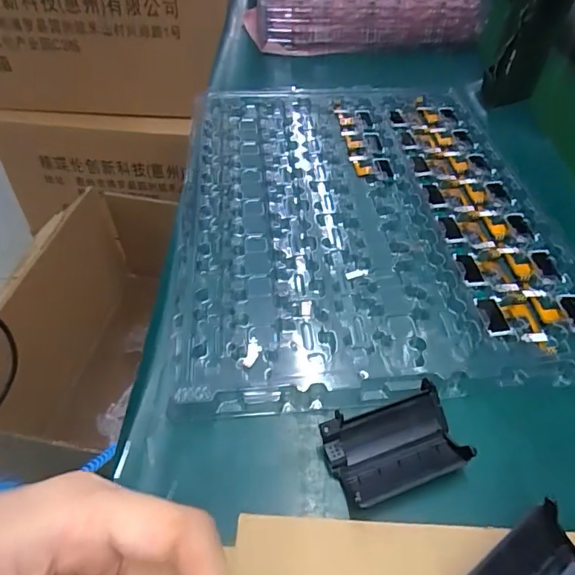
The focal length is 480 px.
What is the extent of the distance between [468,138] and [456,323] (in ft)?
0.808

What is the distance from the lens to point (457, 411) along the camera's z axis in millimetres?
292

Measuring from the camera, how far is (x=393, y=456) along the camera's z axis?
268mm

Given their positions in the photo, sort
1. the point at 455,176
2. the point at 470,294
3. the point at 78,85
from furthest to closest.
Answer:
the point at 78,85 > the point at 455,176 > the point at 470,294

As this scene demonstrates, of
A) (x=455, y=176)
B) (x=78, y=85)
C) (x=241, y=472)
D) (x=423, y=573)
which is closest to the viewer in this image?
(x=423, y=573)

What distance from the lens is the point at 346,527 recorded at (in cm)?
23.9

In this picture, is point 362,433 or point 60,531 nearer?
point 60,531

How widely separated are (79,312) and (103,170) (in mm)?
276

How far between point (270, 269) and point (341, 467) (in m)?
0.153

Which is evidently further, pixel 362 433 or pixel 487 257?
pixel 487 257

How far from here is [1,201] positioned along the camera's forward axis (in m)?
1.329

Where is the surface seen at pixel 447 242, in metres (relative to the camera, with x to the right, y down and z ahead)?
(0.127, -0.036, 0.373)

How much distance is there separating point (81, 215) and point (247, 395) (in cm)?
67.6

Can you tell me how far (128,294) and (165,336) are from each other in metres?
0.641

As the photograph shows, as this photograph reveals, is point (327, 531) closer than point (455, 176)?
Yes

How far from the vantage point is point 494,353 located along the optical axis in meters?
0.304

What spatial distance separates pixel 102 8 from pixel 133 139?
21.0 cm

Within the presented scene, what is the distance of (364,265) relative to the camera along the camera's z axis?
36.2cm

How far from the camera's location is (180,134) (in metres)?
0.840

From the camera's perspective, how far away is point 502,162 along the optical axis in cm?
44.0

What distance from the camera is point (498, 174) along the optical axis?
1.422 feet

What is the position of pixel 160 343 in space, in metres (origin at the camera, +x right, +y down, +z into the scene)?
(-0.082, 0.035, 0.312)

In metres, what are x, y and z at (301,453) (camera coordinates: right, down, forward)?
(0.008, 0.093, 0.273)
